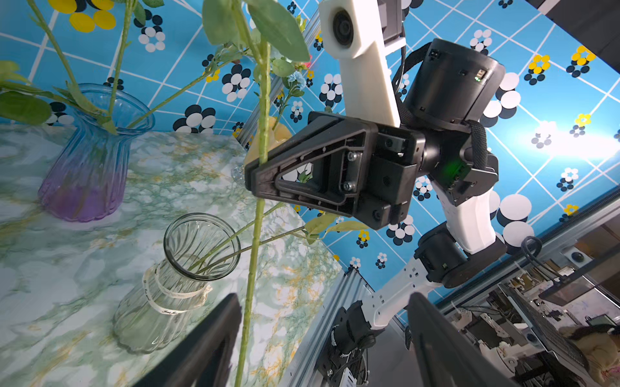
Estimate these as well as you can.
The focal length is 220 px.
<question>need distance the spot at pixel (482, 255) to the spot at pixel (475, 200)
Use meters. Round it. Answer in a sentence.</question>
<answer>The spot at pixel (482, 255) and the spot at pixel (475, 200) are 0.15 m apart.</answer>
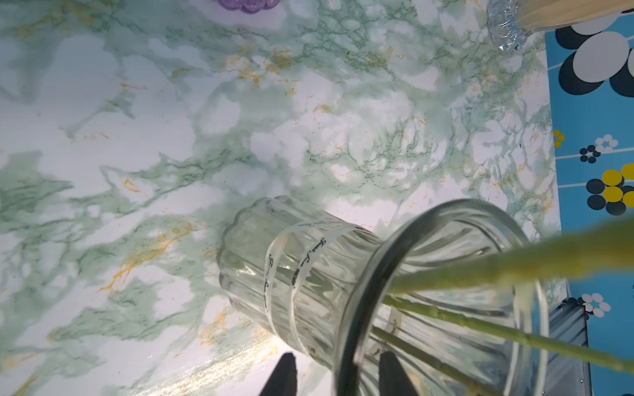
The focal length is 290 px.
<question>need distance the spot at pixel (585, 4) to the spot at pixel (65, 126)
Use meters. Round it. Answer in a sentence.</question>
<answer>The spot at pixel (585, 4) and the spot at pixel (65, 126) are 0.56 m apart.</answer>
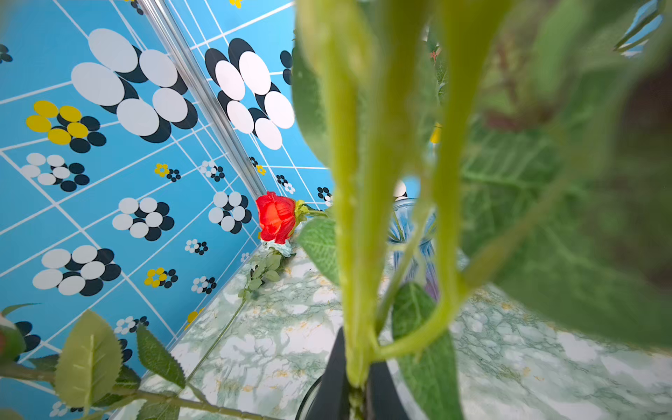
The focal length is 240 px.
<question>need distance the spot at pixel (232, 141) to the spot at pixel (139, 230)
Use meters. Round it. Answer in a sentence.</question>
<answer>The spot at pixel (232, 141) and the spot at pixel (139, 230) are 0.33 m apart.</answer>
